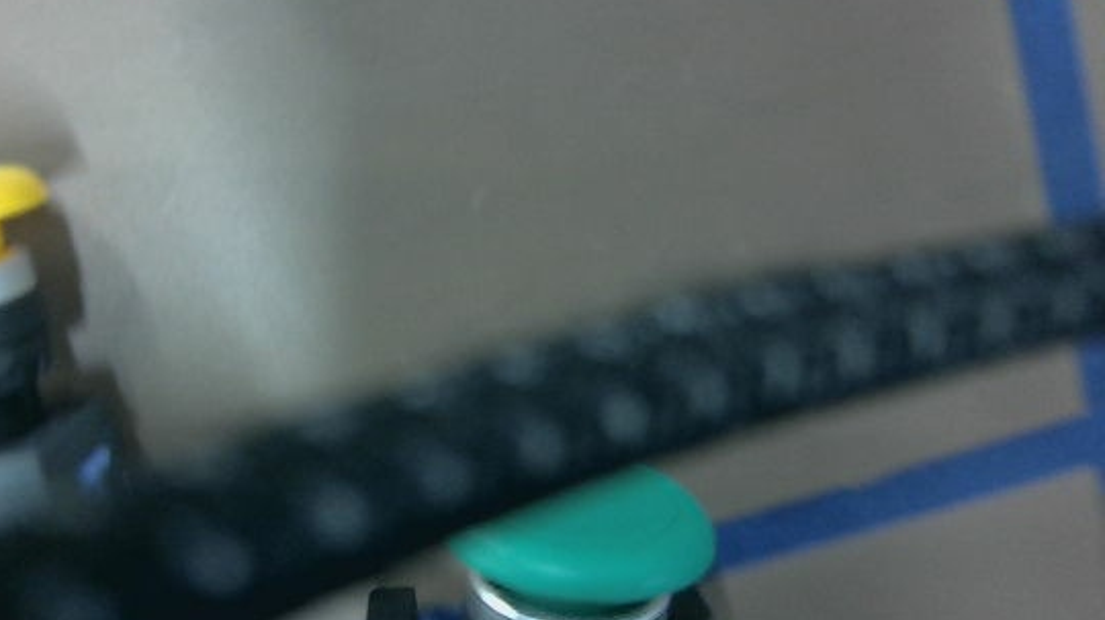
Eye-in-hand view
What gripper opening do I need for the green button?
0.7 inches

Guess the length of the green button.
1.2 inches

